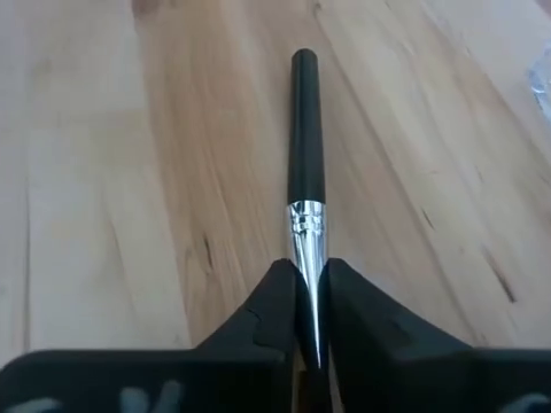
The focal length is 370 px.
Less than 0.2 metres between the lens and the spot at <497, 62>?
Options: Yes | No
Yes
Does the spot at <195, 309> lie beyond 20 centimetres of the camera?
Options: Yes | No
No
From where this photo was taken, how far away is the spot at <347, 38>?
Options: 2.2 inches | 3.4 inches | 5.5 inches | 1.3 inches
5.5 inches
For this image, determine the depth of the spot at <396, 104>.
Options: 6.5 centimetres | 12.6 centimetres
12.6 centimetres
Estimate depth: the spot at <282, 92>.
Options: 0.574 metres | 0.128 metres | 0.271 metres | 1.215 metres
0.128 metres
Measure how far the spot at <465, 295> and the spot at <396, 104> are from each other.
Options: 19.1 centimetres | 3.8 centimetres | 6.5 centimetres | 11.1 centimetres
6.5 centimetres
